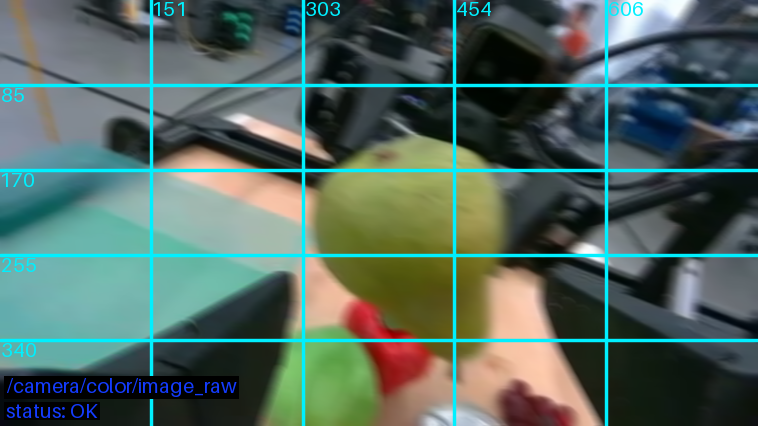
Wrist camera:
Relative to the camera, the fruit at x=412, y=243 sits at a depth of 125 millimetres.
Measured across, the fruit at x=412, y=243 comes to 70 millimetres.
